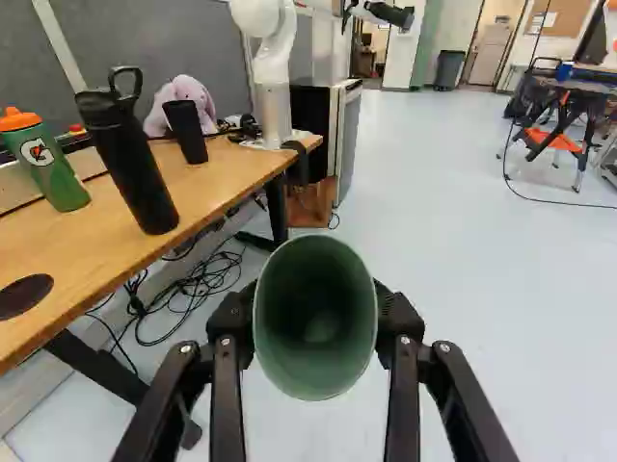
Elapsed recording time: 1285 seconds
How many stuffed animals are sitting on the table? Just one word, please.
One

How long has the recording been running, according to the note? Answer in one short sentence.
The recording has been running for 1285 seconds.

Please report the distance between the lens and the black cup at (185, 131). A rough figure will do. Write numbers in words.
sixty-seven centimetres

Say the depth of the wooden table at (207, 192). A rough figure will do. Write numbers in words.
sixty centimetres

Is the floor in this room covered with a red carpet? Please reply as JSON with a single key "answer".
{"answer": "no"}

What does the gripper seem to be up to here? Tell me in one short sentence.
It seems to be holding and moving a green cup.

